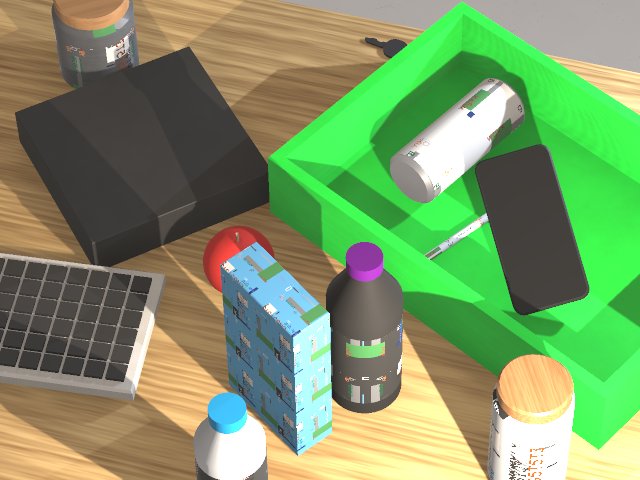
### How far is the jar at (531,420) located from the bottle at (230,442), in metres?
Estimated: 0.24 meters.

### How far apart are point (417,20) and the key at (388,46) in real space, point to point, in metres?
About 1.22 meters, straight-line.

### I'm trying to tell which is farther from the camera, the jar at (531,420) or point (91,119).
Point (91,119) is further away.

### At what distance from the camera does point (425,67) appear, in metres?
Maybe 2.16 meters.

